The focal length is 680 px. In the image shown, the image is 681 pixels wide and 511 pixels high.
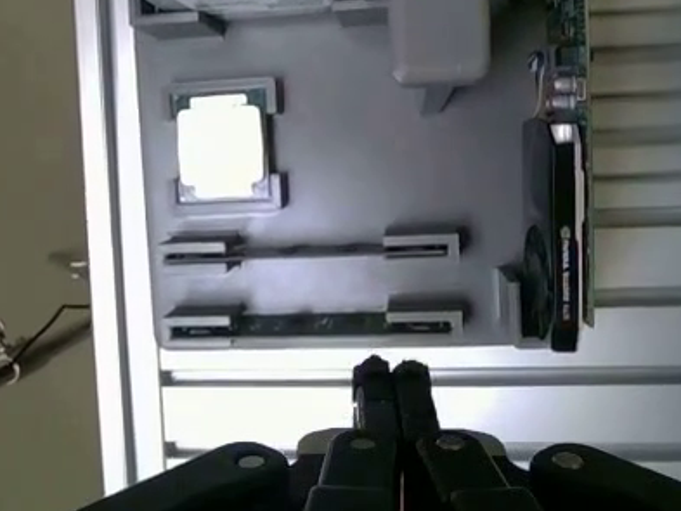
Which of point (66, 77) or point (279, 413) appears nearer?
point (279, 413)

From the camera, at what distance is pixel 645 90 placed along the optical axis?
12.76 inches

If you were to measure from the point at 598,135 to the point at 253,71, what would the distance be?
0.173m

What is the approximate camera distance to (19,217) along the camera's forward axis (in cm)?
126.7

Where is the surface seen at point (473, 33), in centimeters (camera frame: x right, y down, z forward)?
(3.7, -6.2, 18.7)

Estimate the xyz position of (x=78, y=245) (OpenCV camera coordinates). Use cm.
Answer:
(-48.3, -2.0, 125.8)

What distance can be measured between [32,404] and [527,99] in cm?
126.5

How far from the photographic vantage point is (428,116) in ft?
1.062

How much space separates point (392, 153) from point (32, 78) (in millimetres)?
1117

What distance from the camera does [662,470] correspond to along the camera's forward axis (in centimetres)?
34.8

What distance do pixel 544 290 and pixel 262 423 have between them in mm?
172

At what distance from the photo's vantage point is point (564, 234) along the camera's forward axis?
0.255m

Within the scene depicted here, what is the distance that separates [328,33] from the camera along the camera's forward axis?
1.066 ft

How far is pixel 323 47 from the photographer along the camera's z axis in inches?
12.84

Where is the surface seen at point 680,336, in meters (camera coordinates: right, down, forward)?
(0.167, 0.040, 0.338)

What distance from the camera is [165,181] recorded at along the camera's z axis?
34.4cm

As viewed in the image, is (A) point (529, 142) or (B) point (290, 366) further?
(B) point (290, 366)

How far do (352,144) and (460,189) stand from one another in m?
0.056

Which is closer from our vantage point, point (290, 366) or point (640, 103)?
point (640, 103)

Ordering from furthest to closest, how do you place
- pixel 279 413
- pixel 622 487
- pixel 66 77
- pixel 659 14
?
1. pixel 66 77
2. pixel 279 413
3. pixel 659 14
4. pixel 622 487

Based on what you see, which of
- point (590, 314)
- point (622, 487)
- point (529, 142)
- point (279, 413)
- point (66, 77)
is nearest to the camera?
point (622, 487)

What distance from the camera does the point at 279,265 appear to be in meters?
0.344

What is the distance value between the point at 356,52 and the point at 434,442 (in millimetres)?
246
